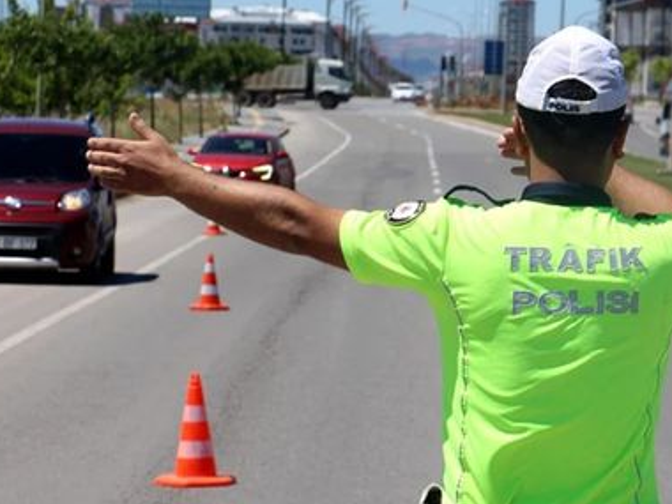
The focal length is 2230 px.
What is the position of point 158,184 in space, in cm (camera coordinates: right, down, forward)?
(-32, -12, 409)

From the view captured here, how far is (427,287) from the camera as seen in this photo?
4.02m

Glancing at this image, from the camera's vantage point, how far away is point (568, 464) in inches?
153

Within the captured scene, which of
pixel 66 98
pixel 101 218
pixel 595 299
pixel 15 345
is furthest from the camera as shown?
pixel 66 98

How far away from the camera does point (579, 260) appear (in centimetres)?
390

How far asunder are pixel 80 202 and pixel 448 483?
20.0 metres

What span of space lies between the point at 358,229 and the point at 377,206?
41.3m

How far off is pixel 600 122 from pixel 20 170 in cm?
2094

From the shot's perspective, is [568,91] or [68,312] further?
[68,312]

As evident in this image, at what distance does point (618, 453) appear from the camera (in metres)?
3.92

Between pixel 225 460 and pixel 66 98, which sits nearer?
pixel 225 460

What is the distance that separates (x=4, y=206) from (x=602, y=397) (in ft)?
66.1

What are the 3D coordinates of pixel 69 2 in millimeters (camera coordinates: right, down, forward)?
(-6942, -6504, 58457)

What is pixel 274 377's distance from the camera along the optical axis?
597 inches

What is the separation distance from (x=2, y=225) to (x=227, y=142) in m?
21.4

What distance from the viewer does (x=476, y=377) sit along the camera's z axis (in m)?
3.95

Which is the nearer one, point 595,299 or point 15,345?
point 595,299

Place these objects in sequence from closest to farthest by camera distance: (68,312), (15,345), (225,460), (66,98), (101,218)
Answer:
1. (225,460)
2. (15,345)
3. (68,312)
4. (101,218)
5. (66,98)

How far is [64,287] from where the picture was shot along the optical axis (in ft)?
75.9

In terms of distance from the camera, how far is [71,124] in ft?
81.6

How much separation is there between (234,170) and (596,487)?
124 feet

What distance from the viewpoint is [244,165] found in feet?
138

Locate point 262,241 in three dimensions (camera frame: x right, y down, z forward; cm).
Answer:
(-13, -2, 408)
